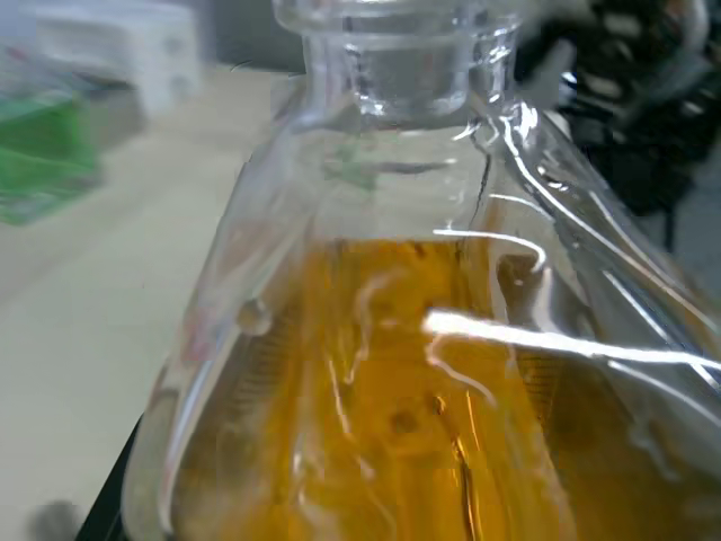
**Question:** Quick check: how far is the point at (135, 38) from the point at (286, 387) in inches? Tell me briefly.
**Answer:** Between the point at (135, 38) and the point at (286, 387), the distance is 21.2 inches.

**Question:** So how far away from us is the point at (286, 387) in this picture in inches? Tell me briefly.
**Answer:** Along the camera's viewing axis, the point at (286, 387) is 4.4 inches out.

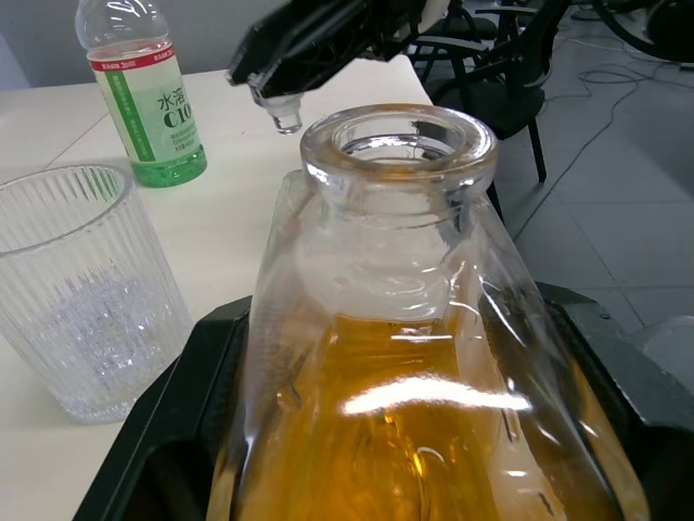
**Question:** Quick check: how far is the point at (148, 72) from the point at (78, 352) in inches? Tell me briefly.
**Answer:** Between the point at (148, 72) and the point at (78, 352), the distance is 9.3 inches.

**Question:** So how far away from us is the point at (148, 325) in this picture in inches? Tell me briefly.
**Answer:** Along the camera's viewing axis, the point at (148, 325) is 6.9 inches out.

